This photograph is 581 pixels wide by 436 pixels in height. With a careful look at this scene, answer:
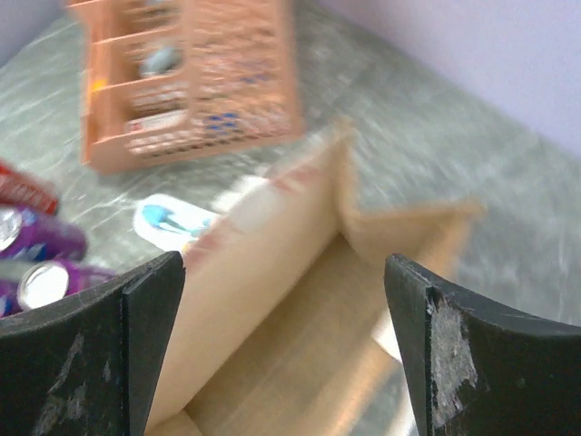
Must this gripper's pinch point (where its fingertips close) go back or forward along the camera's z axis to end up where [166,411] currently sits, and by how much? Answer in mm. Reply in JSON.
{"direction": "forward", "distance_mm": 236}

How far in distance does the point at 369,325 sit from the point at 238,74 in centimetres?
41.0

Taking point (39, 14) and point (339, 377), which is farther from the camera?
point (39, 14)

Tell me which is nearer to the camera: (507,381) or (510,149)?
(507,381)

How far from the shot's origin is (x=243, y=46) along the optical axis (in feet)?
1.821

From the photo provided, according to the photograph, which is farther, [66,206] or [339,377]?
[66,206]

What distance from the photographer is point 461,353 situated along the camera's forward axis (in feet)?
0.264

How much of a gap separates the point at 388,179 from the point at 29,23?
0.705m

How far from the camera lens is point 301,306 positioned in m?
0.464

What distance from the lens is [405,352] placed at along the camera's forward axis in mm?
120

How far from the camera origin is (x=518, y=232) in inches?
18.49

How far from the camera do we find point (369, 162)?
20.32 inches

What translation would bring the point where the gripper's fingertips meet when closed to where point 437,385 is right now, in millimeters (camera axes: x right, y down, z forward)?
(40, 28, -55)

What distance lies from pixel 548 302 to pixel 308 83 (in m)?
0.452

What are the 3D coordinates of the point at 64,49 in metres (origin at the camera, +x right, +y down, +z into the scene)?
(-0.414, -0.294, 0.627)

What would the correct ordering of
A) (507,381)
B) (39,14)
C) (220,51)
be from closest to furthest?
(507,381)
(220,51)
(39,14)

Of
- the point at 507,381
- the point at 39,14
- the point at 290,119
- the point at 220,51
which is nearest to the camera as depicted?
the point at 507,381

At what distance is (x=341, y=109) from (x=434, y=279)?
1.548 ft

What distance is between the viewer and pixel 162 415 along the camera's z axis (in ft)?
1.262

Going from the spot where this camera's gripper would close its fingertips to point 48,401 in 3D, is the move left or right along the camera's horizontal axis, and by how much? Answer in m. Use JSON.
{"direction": "left", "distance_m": 0.045}

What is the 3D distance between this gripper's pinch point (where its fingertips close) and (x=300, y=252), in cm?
25.6

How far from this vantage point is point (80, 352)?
0.077m

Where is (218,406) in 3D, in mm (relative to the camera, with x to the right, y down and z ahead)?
(-97, 235, 436)

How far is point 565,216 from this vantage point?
1.542 feet

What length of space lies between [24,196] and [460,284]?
59.1cm

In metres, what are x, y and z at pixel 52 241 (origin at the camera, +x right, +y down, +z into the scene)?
(-0.313, 0.033, 0.451)

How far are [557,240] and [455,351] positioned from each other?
48.6cm
